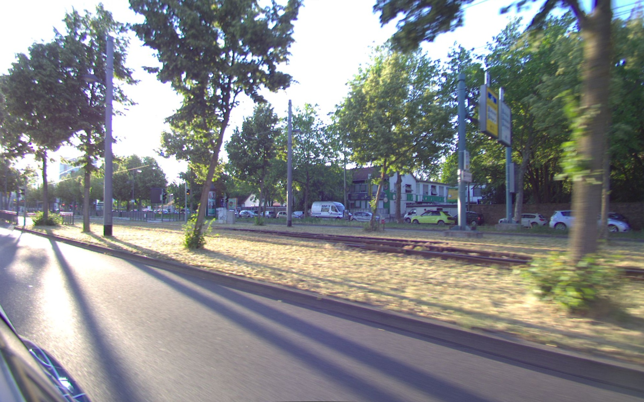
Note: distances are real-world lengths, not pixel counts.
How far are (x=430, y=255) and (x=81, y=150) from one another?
52.9 feet

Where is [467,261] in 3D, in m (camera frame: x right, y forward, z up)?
(3.90, 8.69, -1.56)

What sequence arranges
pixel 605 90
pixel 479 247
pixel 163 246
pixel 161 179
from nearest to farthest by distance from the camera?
pixel 605 90
pixel 479 247
pixel 163 246
pixel 161 179

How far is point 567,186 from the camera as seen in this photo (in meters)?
48.8

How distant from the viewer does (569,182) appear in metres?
47.4

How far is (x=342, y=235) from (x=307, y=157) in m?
28.2

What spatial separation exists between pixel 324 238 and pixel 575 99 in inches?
448

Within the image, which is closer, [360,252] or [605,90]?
[605,90]

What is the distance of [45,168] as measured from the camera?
23727 mm

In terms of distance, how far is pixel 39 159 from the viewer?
22.7 meters

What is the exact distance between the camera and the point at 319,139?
46266 millimetres

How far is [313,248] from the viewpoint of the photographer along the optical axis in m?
10.6

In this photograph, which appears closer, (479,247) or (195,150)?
(479,247)

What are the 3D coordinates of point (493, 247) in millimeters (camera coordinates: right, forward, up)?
(5890, 11137, -1525)

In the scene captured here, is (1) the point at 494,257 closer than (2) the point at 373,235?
Yes

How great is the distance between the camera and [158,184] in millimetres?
68468

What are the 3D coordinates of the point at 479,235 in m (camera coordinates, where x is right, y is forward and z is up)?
(7.09, 14.65, -1.51)

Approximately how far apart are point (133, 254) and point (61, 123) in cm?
1032

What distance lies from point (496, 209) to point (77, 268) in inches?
1558

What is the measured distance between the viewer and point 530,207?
1397 inches

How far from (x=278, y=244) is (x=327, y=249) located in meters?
2.30

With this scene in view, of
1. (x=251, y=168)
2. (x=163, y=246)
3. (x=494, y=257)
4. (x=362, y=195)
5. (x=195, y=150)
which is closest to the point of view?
(x=494, y=257)

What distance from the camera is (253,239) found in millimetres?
13911
